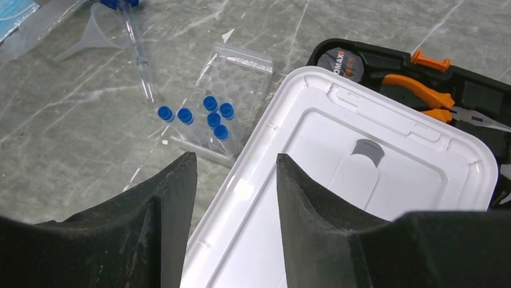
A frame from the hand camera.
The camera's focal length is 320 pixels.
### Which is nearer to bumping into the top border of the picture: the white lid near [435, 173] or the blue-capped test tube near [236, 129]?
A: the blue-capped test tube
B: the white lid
A

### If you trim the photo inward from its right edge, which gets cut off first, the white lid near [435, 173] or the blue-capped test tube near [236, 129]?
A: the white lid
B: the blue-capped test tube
A

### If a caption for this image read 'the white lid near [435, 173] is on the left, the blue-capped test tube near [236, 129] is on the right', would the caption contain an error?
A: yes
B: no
A

